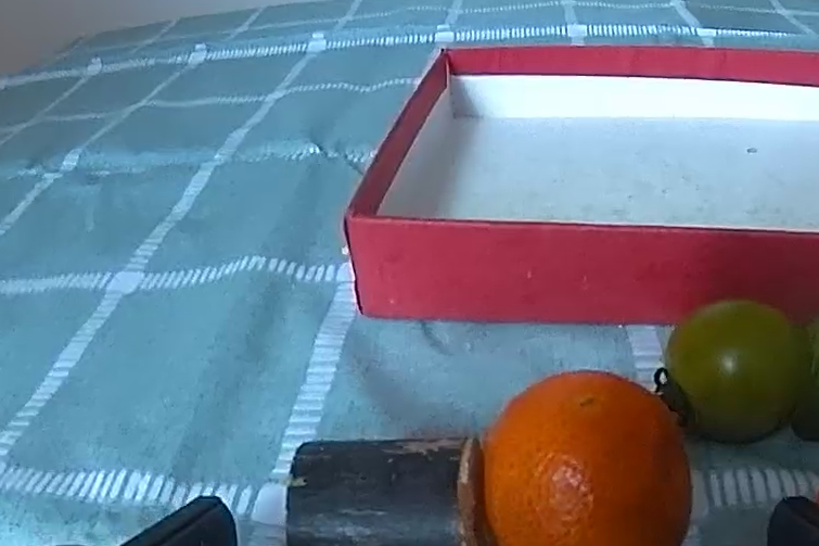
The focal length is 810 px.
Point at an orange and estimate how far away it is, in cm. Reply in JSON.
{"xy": [588, 484], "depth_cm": 13.7}
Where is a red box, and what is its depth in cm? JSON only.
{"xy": [624, 186], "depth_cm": 31.4}
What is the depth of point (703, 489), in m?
0.18
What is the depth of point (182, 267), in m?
0.28
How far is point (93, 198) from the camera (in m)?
0.34
